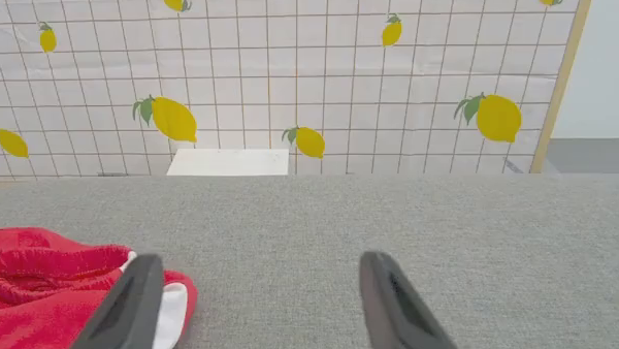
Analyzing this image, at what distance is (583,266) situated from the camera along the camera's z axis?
33.6 centimetres

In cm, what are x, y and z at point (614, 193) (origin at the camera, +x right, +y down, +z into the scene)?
(24.0, 1.6, 43.3)

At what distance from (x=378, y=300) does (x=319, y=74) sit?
835 mm

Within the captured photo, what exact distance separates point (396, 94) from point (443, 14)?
0.14 m

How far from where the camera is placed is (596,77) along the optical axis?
112.9cm

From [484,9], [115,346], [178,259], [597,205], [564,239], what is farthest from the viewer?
[484,9]

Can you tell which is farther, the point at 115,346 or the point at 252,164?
the point at 252,164

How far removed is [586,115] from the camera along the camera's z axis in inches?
46.02

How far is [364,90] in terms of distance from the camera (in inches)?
36.28

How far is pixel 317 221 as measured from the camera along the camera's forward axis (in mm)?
380

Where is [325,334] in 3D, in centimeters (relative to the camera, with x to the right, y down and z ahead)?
(0.9, 8.8, 27.7)

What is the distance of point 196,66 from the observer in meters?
0.89

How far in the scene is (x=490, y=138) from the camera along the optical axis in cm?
97.1

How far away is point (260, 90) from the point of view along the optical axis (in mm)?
914

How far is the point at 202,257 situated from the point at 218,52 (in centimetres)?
61.0

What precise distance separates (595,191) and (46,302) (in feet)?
1.36

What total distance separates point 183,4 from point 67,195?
50.9 cm

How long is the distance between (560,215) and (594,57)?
84.8cm

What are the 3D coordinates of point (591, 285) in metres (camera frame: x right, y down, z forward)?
(0.168, 0.067, 0.319)

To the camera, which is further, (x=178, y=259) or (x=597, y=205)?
(x=597, y=205)

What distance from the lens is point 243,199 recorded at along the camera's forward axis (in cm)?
40.9

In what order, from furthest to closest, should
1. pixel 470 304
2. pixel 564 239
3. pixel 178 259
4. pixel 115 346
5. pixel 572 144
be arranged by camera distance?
pixel 572 144
pixel 564 239
pixel 178 259
pixel 470 304
pixel 115 346

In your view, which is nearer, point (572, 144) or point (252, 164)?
point (252, 164)
